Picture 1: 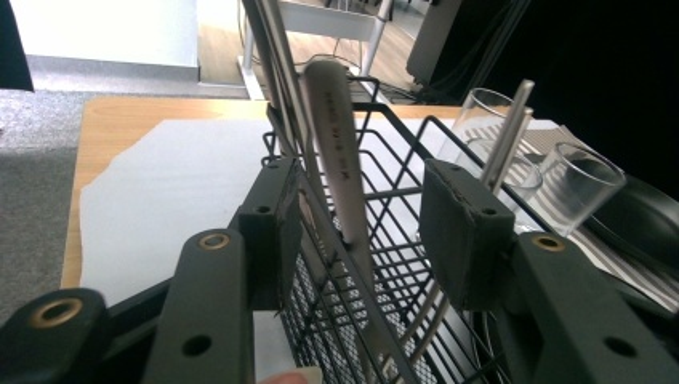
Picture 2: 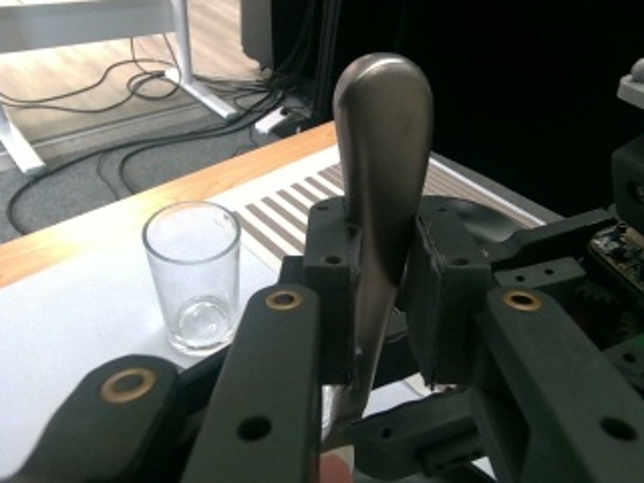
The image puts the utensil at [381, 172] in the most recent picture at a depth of 8.5 centimeters.
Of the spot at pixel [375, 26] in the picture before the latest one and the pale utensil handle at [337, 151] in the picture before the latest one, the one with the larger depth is the spot at pixel [375, 26] in the picture before the latest one.
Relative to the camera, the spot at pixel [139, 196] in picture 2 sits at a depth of 51.5 centimeters.
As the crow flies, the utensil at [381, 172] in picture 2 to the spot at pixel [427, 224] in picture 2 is 1.9 centimeters.
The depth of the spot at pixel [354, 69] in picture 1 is 231.6 centimeters.
